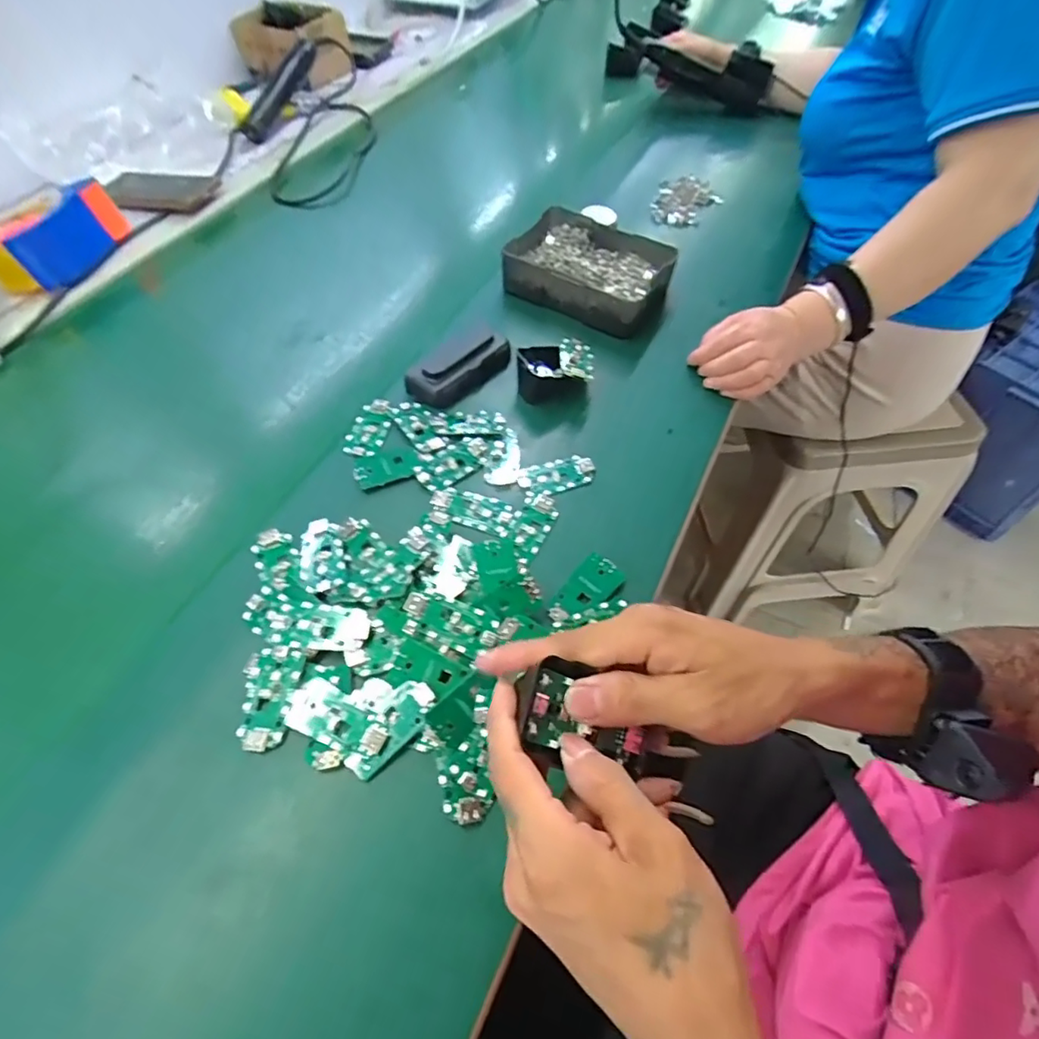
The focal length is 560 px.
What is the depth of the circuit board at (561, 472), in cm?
47.1
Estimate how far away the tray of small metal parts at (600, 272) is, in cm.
60.4
